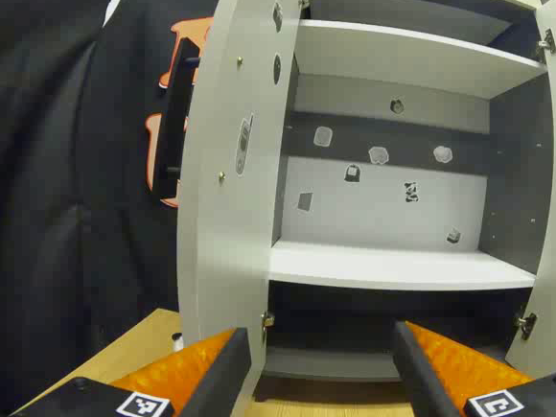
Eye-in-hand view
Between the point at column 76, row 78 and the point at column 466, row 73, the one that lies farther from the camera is the point at column 76, row 78.
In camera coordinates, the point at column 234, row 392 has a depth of 11.8cm.
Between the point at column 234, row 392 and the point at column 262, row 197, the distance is 28.2cm.
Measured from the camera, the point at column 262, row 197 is 37.7cm away.
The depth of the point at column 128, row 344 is 67.9cm.
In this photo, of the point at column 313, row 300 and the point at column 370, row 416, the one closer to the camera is the point at column 370, row 416.
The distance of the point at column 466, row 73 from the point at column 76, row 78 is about 119.4cm.
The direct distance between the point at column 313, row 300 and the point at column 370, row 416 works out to 35.3cm.
